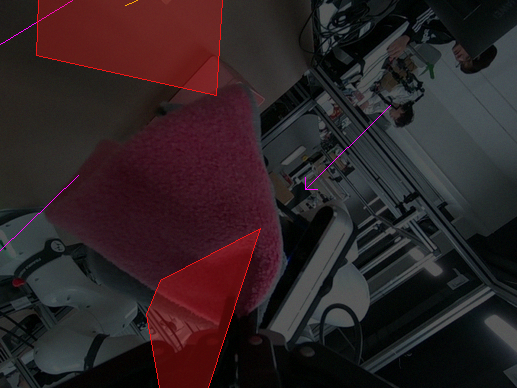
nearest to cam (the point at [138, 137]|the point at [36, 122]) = point at [138, 137]
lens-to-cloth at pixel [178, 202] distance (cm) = 14.7
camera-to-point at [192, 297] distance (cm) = 16.2
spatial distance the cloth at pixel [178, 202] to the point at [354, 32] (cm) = 121.8
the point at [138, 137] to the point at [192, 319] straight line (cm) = 10.4
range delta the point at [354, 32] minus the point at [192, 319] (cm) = 95.7
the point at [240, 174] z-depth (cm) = 14.8
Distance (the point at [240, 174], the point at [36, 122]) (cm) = 60.9
